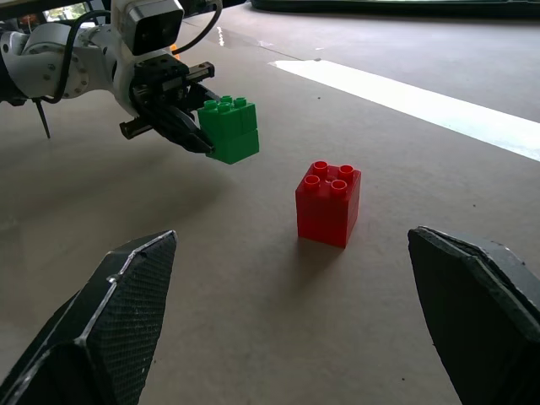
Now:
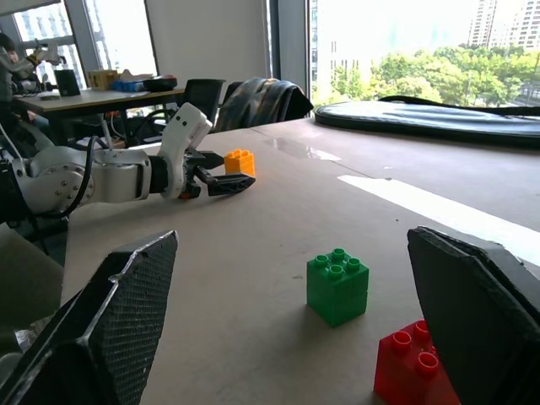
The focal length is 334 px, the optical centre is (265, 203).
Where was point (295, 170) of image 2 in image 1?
[225, 60]
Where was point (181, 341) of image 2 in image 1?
[110, 224]
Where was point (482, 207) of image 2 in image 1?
[401, 78]
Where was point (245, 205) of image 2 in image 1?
hidden
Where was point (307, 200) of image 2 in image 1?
[235, 88]
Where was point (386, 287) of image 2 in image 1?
[300, 157]
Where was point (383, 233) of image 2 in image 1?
[304, 111]
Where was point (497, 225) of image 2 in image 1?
[410, 93]
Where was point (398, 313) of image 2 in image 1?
hidden
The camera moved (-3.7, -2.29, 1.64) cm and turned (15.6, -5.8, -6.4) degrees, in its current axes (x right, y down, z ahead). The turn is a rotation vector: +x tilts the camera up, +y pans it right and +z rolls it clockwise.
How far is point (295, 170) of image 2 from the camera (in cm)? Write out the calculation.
Same point in image 1: (225, 60)
Lens distortion: small
Corrected for the turn = (225, 60) rotated by (-15.6, 5.8, 6.4) degrees = (271, 157)
Shift in x = 271 - 295 = -24 px
Pixels from centre = 271 - 265 = 6 px
Depth = (focal length * move right - pixels from centre * move ahead) / shift = (334 * (-3.7) - 6 * 1.64) / (-24) = (-1235.8 - 9.84) / (-24) = -1245.64 / (-24) = 51.9 cm
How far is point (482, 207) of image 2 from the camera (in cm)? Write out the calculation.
Same point in image 1: (401, 78)
Lens distortion: small
Corrected for the turn = (401, 78) rotated by (-15.6, 5.8, 6.4) degrees = (441, 188)
Shift in x = 441 - 482 = -41 px
Pixels from centre = 441 - 265 = 176 px
Depth = (focal length * move right - pixels from centre * move ahead) / shift = (334 * (-3.7) - 176 * 1.64) / (-41) = (-1235.8 - 288.64) / (-41) = -1524.44 / (-41) = 37.2 cm
